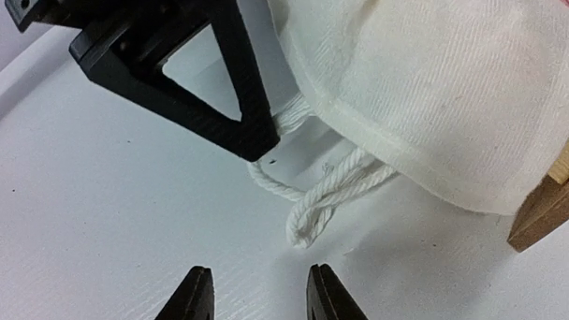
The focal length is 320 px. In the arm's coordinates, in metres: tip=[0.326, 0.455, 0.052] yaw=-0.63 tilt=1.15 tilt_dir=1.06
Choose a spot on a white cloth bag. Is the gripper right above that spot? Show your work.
White cloth bag: pixel (419, 69)
Where the gripper would land: (292, 298)
Error right in the image ≈ 0.058 m
Error up in the image ≈ 0.047 m
Image right, in the arm's axes = (cos(yaw), sin(yaw)) = (cos(-0.63), sin(-0.63)) = (0.808, -0.589)
Image up, in the arm's axes = (-sin(yaw), cos(yaw)) = (0.589, 0.808)
Move = error right × image right + error up × image up = 0.058 × (0.808, -0.589) + 0.047 × (0.589, 0.808) = (0.075, 0.004) m
Target = tip + move = (0.326, 0.455) + (0.075, 0.004) = (0.401, 0.459) m
Distance to move = √(0.075² + 0.004²) = 0.075 m
Lined up (within 0.02 m)? 0.075 ≥ 0.02, so no
